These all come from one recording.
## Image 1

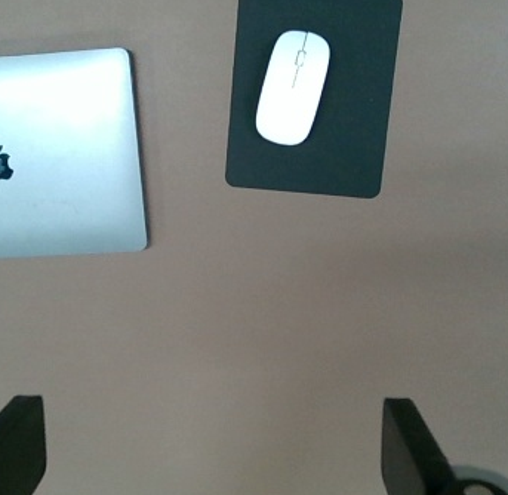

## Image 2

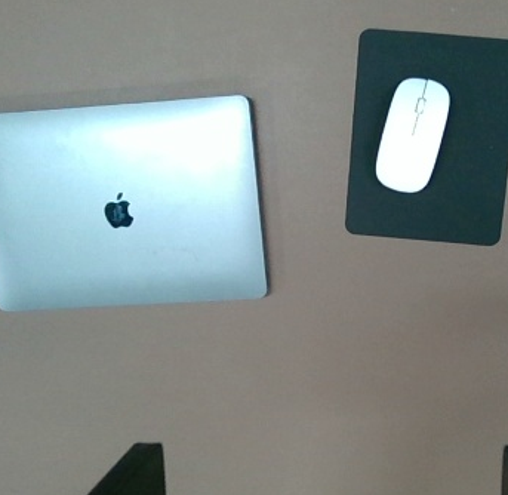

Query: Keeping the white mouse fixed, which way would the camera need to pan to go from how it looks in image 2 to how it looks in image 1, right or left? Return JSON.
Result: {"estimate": "right"}
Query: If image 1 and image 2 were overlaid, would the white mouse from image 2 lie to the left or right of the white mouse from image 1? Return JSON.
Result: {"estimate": "right"}
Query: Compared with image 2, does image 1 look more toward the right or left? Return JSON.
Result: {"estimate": "right"}
